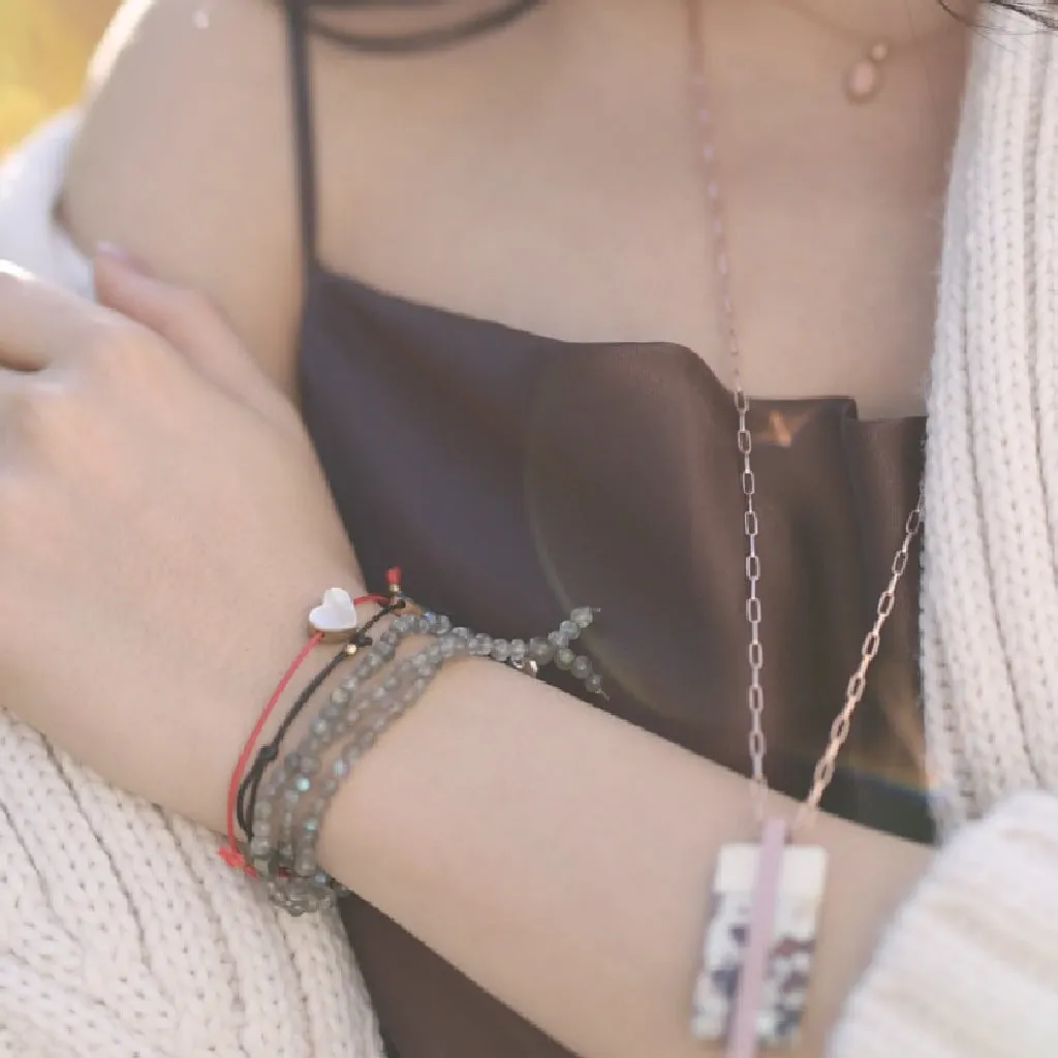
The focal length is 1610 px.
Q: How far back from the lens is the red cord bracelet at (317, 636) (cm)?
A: 30.3 centimetres
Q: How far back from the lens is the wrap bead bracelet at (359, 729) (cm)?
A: 29.2 centimetres
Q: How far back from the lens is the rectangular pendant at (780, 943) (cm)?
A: 25.9 centimetres
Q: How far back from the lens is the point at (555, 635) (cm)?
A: 32.6 centimetres
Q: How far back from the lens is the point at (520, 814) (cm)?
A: 28.3 centimetres
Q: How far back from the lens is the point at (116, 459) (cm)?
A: 32.0 centimetres
